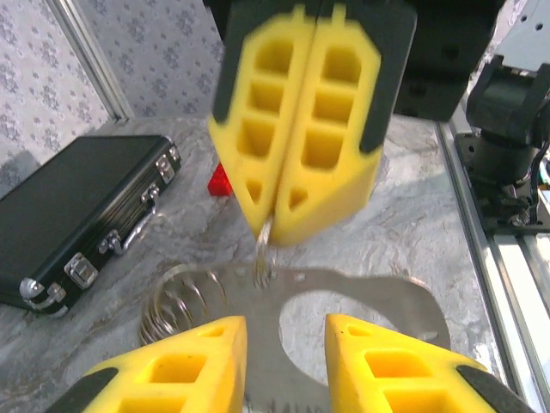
Input: In this wrist-cam shot, is the flat metal plate located at (361,288) on the left or the right side of the fingers?
Output: right
Input: Along the gripper's forward direction, how far do the fingertips have left to the flat metal plate located at (361,288)? I need it in inches.
Output: 8.6
